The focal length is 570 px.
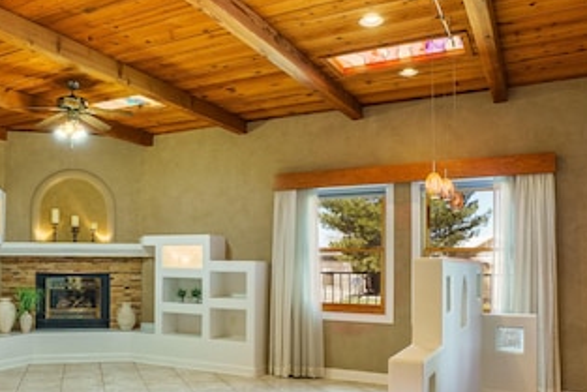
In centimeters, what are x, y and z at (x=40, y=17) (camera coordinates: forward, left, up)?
(403, 181, 126)

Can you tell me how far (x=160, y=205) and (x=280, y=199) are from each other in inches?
71.9

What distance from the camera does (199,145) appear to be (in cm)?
734

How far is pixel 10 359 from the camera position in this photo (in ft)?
20.6

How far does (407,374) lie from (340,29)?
8.98 feet

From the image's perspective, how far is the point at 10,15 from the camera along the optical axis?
388 centimetres

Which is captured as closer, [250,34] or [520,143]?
[250,34]

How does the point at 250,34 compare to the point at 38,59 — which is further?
the point at 38,59

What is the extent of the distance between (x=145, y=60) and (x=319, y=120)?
235cm

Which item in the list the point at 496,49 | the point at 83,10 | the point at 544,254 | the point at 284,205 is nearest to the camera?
the point at 83,10

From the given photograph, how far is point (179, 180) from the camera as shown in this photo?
24.3 feet

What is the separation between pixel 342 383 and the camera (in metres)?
6.05

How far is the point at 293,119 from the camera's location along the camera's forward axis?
6.86m

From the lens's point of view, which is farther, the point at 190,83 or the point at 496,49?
the point at 190,83

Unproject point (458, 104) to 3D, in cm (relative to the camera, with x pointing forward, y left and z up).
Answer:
(613, -161, 89)

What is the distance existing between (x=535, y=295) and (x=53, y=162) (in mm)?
5757

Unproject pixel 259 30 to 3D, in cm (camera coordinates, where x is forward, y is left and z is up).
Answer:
(418, 26, 115)

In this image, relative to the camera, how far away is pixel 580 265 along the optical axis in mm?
5552

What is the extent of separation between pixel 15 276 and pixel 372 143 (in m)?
4.67

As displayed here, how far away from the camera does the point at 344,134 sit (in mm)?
6589

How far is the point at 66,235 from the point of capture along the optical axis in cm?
735

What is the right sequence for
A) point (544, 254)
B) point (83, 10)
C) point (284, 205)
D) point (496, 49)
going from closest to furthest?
point (83, 10)
point (496, 49)
point (544, 254)
point (284, 205)

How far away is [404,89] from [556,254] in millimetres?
2105
